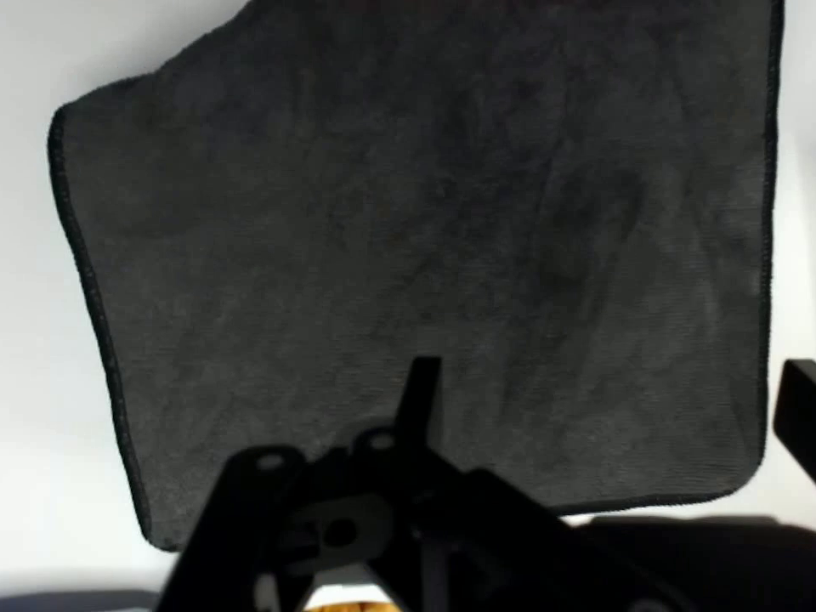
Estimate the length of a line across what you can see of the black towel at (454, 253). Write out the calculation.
Actual span ~ 31.9 cm
Edges: (84, 288), (770, 224)
Span in the image = sqrt((770 - 84)**2 + (288 - 224)**2) = 689 px
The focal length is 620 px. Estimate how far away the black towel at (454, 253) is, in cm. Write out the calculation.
Distance = focal length * actual span / span in the image = 620 * 31.9 / 689 = 28.7 cm
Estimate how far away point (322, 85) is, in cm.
26.9
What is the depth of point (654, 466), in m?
0.323
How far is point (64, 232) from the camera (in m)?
0.273
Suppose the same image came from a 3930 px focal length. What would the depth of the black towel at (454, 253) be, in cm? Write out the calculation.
Distance = focal length * actual span / span in the image = 3930 * 31.9 / 689 = 182.0 cm
